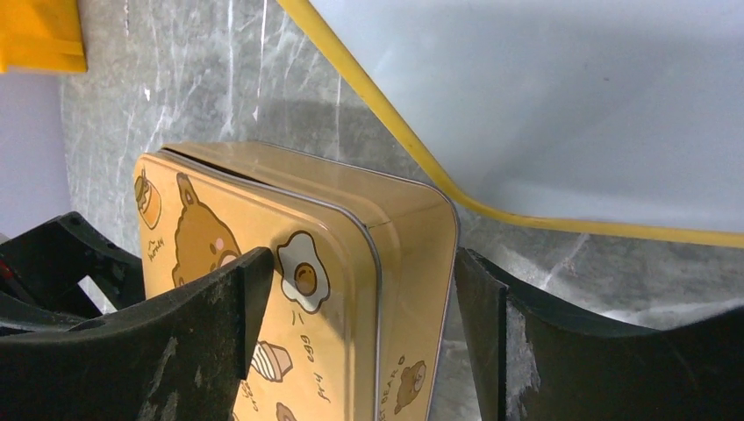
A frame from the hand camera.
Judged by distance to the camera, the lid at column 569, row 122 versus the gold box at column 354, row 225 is closer.
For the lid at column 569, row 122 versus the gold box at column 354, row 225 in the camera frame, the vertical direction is up.
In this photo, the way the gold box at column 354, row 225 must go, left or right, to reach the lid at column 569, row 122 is right.
